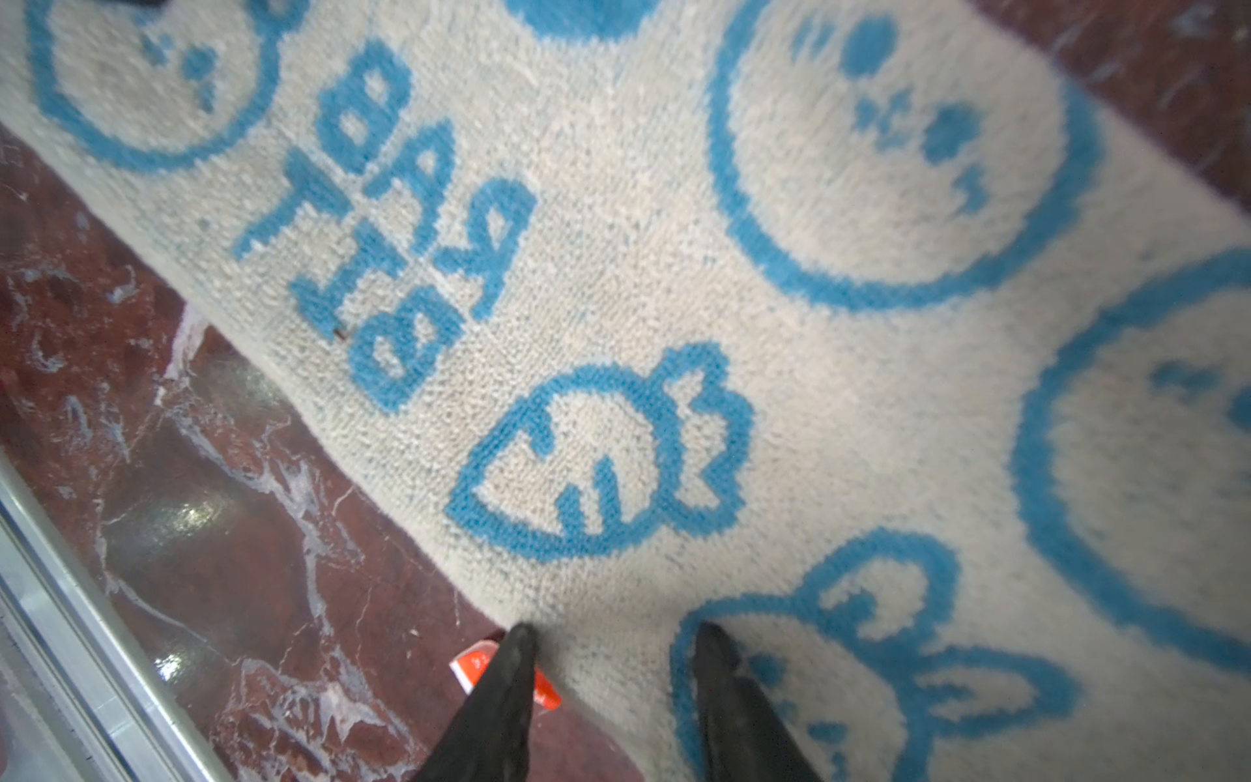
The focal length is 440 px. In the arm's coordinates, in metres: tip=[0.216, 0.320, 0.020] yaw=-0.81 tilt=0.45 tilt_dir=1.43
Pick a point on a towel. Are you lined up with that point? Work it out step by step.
Towel: pixel (753, 318)
Spot straight below the gripper: (609, 633)
Gap right in the image ≈ 0.028 m
Gap up in the image ≈ 0.064 m
Image right, in the arm's axes = (cos(yaw), sin(yaw)) = (cos(-0.81), sin(-0.81)) = (0.689, -0.724)
Image up, in the arm's axes = (-sin(yaw), cos(yaw)) = (0.724, 0.689)
Move = gap right × image right + gap up × image up = 0.028 × (0.689, -0.724) + 0.064 × (0.724, 0.689) = (0.066, 0.024) m
New position = tip + move = (0.216, 0.320) + (0.066, 0.024) = (0.282, 0.344) m
Length of the move = √(0.066² + 0.024²) = 0.070 m
Lined up (within 0.02 m)? 0.070 ≥ 0.02, so no
